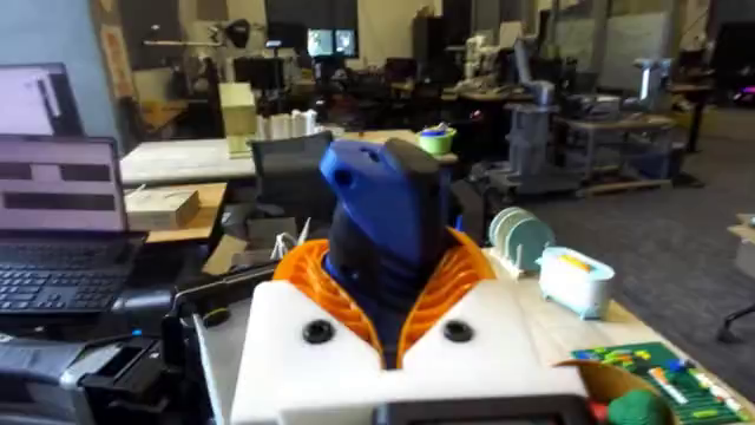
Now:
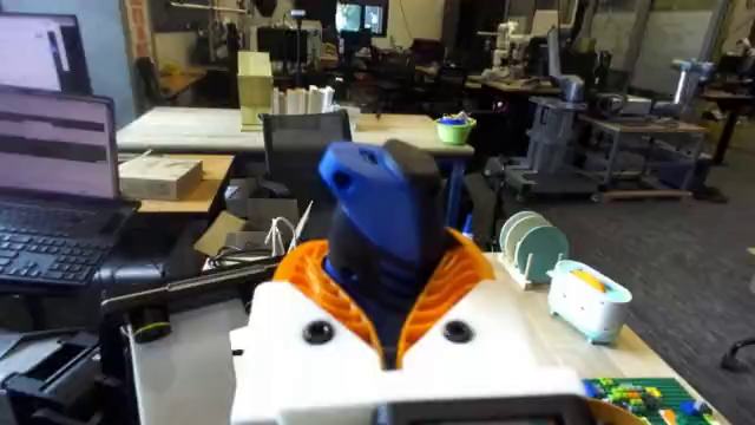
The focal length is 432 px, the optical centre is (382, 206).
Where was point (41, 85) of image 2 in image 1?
[36, 131]
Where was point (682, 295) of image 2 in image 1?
[669, 279]
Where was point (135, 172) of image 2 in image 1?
[134, 206]
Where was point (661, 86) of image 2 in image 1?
[628, 84]
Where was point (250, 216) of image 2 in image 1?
[251, 237]
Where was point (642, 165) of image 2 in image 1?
[619, 159]
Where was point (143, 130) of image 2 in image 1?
[135, 166]
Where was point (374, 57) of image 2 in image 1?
[350, 78]
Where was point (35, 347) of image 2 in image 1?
[100, 352]
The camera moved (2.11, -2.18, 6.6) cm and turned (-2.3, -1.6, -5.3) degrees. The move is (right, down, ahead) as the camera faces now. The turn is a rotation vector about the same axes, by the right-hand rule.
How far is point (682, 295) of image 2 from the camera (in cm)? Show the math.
Match in image 1: (669, 279)
Lens distortion: small
Without the rotation = (669, 279) rotated by (2.3, 1.6, 5.3) degrees = (677, 289)
Shift in y = 289 − 295 = -6 px, too small to triangulate
Estimated depth ≈ 244.7 cm
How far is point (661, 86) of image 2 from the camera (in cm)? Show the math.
Match in image 1: (628, 84)
Lens distortion: small
Without the rotation = (628, 84) rotated by (2.3, 1.6, 5.3) degrees = (659, 87)
Shift in x = 659 − 661 = -2 px, too small to triangulate
Estimated depth ≈ 464.8 cm
